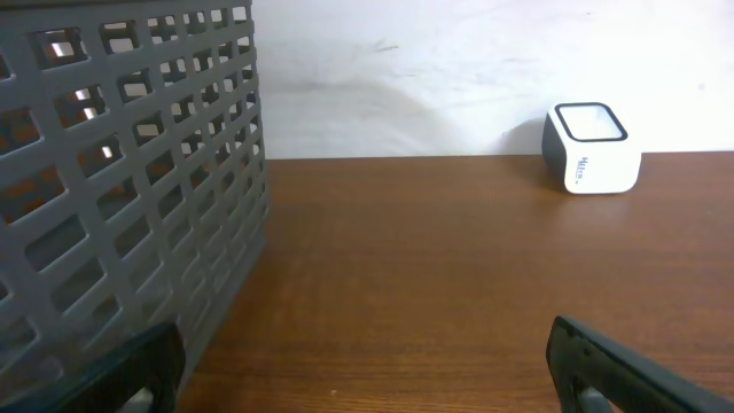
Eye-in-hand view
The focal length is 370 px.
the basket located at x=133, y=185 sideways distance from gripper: 0.12m left
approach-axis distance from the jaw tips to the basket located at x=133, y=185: 0.11m
